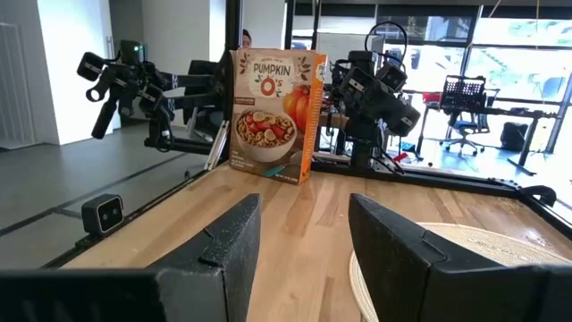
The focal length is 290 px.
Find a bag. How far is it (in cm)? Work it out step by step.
Pixel: (513, 134)
Endpoints: (510, 149), (516, 122)
Span in the image = √((516 − 510)² + (149 − 122)²) = 28 px
Real span ≈ 33.2 cm
Distance from the camera = focal length × real span ÷ span in the image = 290 × 33.2 ÷ 28 = 343.9 cm
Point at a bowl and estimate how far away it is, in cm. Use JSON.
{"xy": [261, 153], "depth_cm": 69.5}
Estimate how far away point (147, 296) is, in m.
0.034
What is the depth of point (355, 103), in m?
0.611
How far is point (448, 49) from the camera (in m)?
3.748
